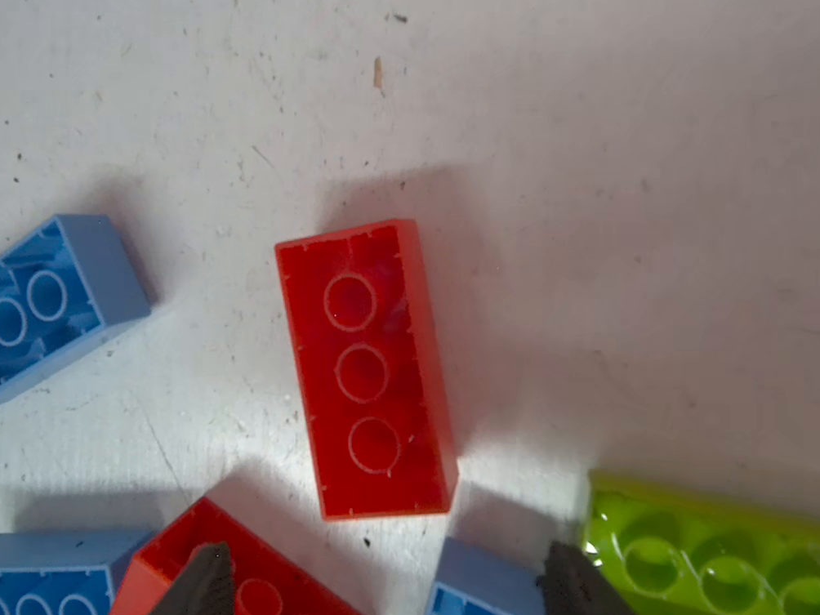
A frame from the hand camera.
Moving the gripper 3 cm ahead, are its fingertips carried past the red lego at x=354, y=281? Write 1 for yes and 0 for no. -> 0
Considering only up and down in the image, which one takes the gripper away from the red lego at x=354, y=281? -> down
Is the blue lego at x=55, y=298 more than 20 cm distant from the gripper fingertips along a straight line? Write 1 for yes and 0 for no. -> 0
